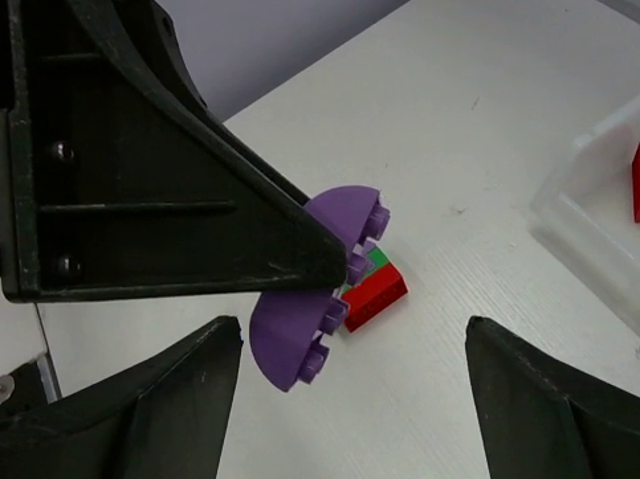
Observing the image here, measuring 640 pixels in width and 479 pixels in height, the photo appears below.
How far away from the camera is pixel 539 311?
412mm

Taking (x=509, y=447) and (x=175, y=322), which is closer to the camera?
(x=509, y=447)

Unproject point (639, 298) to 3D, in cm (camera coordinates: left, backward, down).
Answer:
(-23.2, -36.3, 4.3)

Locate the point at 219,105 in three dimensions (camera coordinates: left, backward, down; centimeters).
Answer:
(12.8, -68.4, -17.3)

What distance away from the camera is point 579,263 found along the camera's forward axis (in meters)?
0.42

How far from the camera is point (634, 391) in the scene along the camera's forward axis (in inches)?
14.27

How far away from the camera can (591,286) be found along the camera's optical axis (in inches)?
16.02

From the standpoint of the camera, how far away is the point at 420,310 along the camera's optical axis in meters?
0.44

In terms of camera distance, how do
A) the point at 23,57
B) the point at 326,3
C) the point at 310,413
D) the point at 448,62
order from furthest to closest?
the point at 326,3 → the point at 448,62 → the point at 310,413 → the point at 23,57

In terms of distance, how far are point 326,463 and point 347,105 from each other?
0.38 meters

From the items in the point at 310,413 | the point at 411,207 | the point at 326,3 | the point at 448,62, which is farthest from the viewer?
the point at 326,3

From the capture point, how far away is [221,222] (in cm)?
14.4

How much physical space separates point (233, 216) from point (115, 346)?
430mm

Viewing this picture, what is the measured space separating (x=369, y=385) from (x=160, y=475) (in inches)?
13.68

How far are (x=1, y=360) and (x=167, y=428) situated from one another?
1.819ft

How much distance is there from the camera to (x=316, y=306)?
0.15 meters

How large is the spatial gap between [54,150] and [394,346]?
343 mm

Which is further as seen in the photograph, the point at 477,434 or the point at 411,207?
the point at 411,207

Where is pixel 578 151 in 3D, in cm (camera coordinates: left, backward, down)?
(-20.0, -39.2, -6.8)

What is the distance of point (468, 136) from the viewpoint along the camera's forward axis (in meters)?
0.52

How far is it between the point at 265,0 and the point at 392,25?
15.4 centimetres

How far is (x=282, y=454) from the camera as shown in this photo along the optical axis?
417mm

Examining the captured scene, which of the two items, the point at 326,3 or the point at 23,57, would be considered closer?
the point at 23,57
